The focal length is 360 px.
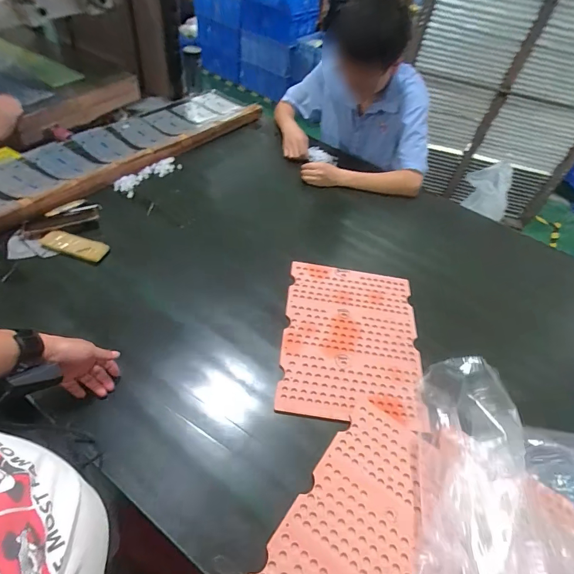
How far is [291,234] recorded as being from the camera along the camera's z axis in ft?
3.194

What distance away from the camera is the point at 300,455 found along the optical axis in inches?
23.76

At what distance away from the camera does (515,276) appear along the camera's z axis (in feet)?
2.971

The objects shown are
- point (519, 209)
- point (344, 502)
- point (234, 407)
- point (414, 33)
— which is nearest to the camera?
point (344, 502)

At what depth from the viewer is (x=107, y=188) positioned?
38.56 inches

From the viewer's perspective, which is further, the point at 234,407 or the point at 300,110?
the point at 300,110

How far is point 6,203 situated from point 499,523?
1125 mm

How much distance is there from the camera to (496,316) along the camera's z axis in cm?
85.1

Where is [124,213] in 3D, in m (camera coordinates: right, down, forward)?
(-0.422, -0.191, 0.942)

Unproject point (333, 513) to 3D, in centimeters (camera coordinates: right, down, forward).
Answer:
(7.0, 34.3, 55.0)

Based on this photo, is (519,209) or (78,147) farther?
(519,209)

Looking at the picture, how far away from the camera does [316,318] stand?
0.787 meters

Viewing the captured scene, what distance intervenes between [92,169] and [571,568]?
1302mm

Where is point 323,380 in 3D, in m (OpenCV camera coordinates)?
(0.070, 0.179, 0.697)

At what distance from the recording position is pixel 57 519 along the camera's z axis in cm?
32.9

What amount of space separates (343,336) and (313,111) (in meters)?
0.874

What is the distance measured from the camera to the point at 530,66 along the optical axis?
1.609 meters

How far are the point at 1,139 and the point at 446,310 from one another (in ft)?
4.463

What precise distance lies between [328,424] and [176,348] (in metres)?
0.319

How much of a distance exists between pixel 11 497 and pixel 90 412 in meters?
0.341

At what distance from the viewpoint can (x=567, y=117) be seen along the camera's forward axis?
1726 mm

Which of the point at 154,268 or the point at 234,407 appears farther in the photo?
the point at 154,268

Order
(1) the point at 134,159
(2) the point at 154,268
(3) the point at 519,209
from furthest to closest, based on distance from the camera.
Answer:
1. (3) the point at 519,209
2. (1) the point at 134,159
3. (2) the point at 154,268
